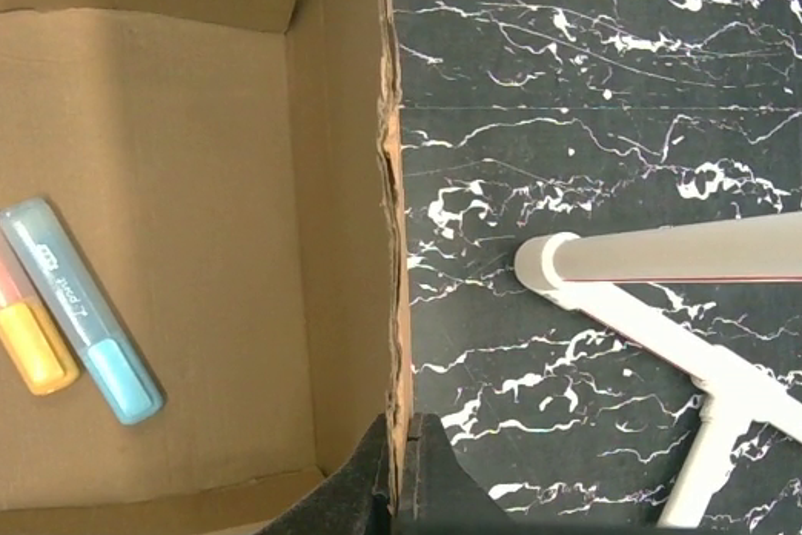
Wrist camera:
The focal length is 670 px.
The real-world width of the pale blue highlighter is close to 24 mm.
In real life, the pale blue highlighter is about 116 mm long.
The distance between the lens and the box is 333 mm.
